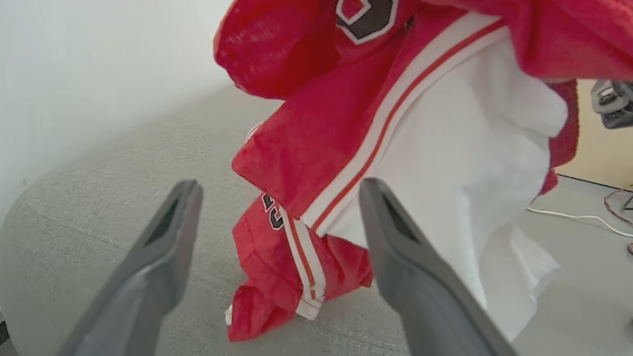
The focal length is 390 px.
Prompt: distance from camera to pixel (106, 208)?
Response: Close to 42.6 centimeters.

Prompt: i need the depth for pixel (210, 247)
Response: That's 40.1 centimeters.

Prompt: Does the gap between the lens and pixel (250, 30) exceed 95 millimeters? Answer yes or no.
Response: Yes

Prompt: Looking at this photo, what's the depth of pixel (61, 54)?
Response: 57.1 centimeters or so.

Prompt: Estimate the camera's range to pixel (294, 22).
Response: Pixel (294, 22) sits about 19.1 centimeters away.

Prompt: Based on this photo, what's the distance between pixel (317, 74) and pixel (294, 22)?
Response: It comes to 3.4 centimeters.

